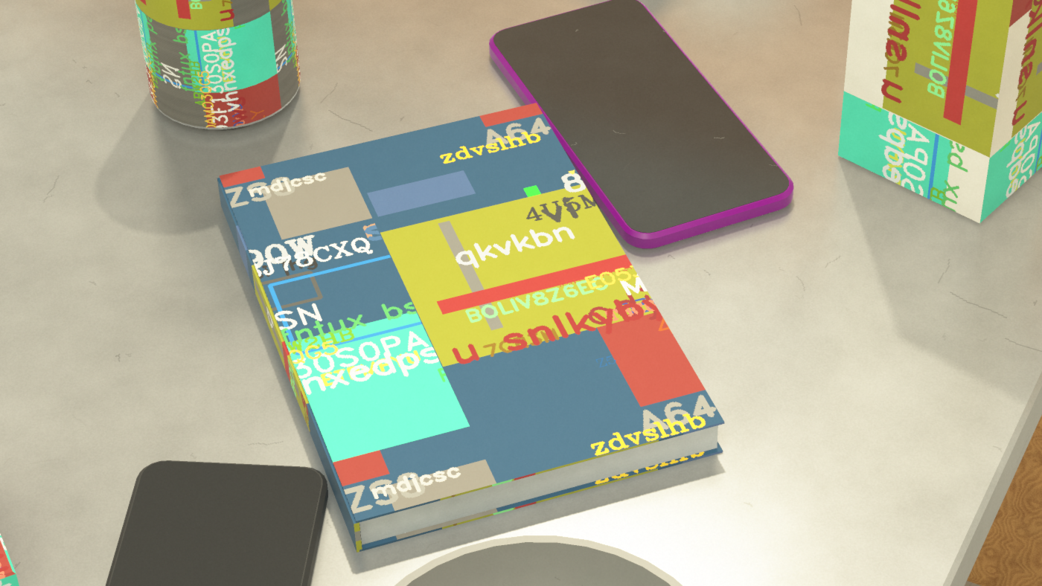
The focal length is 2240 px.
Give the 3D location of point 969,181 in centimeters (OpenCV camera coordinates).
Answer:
(18.0, -4.5, 90.0)

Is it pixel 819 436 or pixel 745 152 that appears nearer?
pixel 819 436

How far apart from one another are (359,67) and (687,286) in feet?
0.668

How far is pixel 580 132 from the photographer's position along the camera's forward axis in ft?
3.106

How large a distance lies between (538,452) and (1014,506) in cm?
115.0

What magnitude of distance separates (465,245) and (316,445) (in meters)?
0.111

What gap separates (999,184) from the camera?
90.7 cm

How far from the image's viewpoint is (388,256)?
2.882 feet

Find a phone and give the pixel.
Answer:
[641, 123]

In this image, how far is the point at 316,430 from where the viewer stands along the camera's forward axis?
81.0 centimetres

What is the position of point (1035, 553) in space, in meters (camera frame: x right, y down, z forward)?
(0.434, 0.220, 1.890)

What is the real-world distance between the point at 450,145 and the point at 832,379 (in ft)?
0.636

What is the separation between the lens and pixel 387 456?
31.42 inches

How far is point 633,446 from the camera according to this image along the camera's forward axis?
799 millimetres

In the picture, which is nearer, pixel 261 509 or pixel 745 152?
pixel 261 509

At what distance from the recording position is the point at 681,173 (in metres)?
0.925

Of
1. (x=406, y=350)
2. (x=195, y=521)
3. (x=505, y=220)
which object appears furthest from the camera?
(x=505, y=220)

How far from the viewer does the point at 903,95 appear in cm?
89.9
